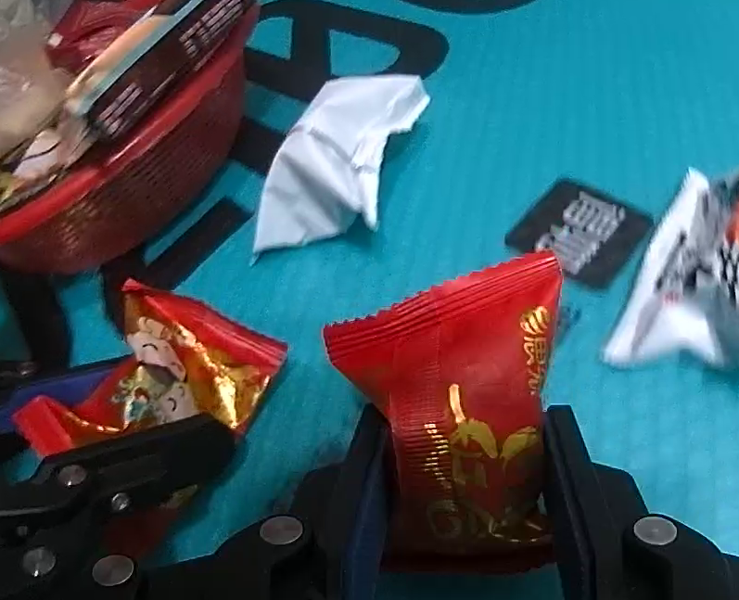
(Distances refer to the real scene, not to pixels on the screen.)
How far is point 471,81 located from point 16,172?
0.641ft

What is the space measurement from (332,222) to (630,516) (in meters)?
0.136

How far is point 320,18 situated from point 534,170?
190 mm

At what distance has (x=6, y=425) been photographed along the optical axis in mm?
137

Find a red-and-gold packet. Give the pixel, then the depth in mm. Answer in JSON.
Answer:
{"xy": [184, 372], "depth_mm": 154}

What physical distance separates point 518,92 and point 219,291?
0.145 meters

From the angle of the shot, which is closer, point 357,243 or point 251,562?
point 251,562

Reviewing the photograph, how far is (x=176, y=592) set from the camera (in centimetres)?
7.4

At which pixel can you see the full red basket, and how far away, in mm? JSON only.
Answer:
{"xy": [129, 186], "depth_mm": 187}

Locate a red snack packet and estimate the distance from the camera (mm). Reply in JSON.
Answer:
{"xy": [472, 381], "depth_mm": 102}

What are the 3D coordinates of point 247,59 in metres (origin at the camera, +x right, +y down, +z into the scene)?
(-0.074, -0.134, 0.302)

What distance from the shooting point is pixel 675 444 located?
0.418 feet

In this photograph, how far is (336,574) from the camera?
75 mm

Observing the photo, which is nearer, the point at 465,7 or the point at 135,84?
the point at 135,84

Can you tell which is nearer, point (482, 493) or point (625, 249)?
point (482, 493)

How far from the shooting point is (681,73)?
8.15 inches

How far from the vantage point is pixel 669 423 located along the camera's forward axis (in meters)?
0.131

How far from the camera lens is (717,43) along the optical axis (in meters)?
0.214

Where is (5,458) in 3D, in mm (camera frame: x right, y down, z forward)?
(-123, 53, 157)

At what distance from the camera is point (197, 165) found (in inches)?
8.41

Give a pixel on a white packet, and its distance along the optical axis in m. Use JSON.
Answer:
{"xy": [732, 261], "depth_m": 0.119}
